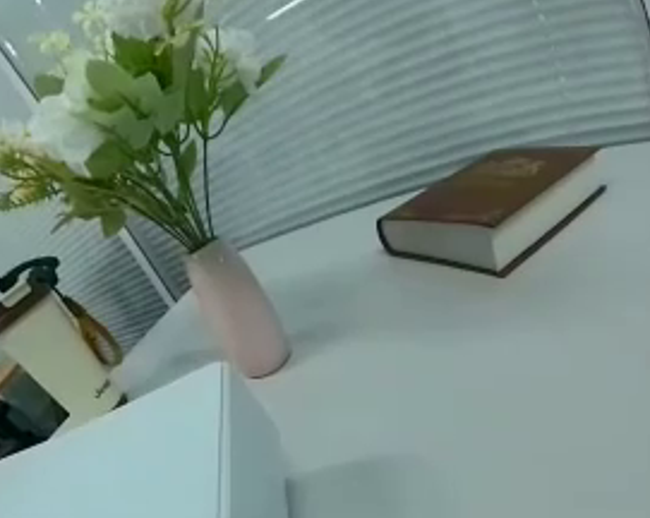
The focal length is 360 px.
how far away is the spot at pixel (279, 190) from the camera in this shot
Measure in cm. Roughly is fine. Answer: 78 centimeters
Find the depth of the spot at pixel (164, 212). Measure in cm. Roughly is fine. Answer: 29 centimeters
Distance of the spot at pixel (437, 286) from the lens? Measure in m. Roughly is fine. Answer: 0.37 meters
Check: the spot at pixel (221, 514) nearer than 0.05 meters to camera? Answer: No
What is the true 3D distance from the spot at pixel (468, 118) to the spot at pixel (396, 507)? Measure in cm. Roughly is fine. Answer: 63 centimeters
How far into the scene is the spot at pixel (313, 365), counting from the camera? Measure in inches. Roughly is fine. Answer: 12 inches
